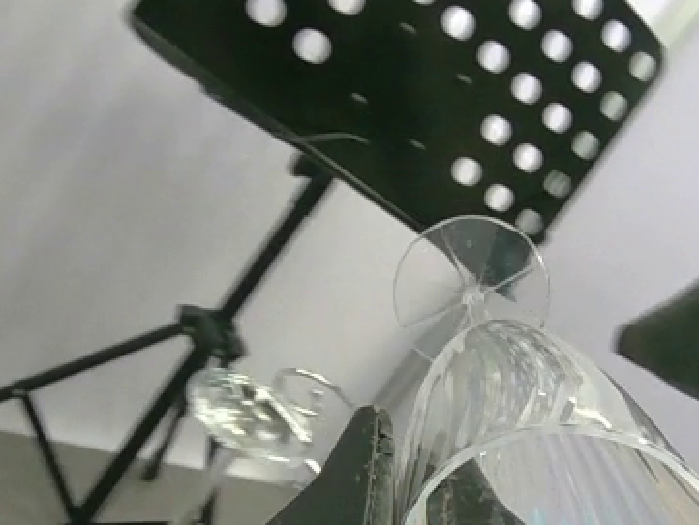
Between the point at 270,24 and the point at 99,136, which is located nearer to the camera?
the point at 270,24

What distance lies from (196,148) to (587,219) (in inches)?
21.50

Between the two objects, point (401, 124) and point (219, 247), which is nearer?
point (401, 124)

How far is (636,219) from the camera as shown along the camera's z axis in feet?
3.57

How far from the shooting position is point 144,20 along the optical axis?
590mm

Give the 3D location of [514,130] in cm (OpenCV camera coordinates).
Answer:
(14.3, -11.2, 72.1)

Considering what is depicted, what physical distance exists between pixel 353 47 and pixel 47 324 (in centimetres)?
46.3

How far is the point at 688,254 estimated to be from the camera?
3.370ft

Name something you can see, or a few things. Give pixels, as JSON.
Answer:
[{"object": "glass wall", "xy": [527, 438]}]

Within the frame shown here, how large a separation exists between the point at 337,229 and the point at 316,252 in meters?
0.04

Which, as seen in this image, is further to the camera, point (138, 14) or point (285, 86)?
point (285, 86)

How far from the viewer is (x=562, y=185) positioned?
0.76 meters

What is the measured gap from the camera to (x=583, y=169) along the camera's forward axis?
0.76m

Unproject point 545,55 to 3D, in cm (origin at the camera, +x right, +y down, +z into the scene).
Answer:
(16.6, -17.3, 70.6)

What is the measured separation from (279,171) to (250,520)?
0.44m

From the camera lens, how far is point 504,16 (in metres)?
0.68

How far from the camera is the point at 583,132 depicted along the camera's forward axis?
0.75m

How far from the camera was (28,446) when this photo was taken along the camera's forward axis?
2.963ft
